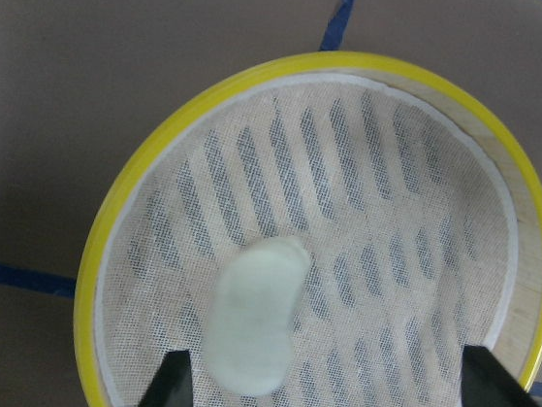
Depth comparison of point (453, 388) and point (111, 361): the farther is point (453, 388).
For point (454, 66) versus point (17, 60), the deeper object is point (454, 66).
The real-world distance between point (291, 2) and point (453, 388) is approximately 22.8 centimetres.
